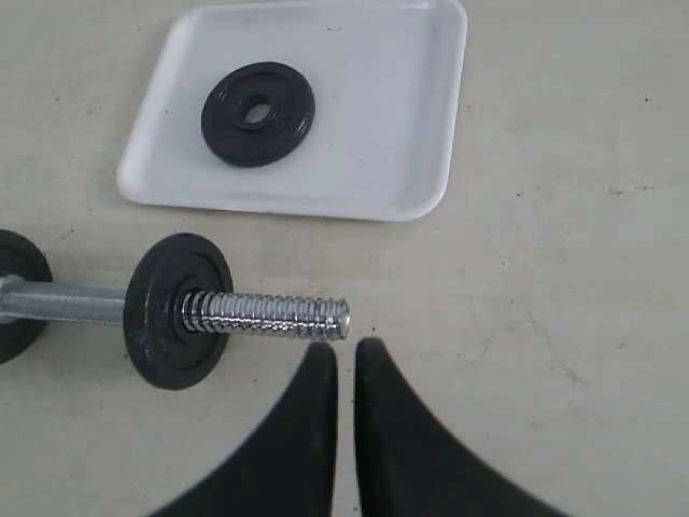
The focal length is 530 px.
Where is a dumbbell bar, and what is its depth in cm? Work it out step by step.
Location: (178, 309)
Edge pixels: (172, 389), (175, 235)
Span in pixels = sqrt((175 - 172)^2 + (389 - 235)^2) = 154 px
Physical span ≈ 8.8 cm
Depth = focal length * physical span / span in pixels = 530 * 8.8 / 154 = 30.3 cm
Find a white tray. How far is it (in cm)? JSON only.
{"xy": [379, 61], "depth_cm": 41.6}
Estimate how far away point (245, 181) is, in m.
0.40
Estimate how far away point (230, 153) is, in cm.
40.4
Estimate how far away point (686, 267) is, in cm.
30.5
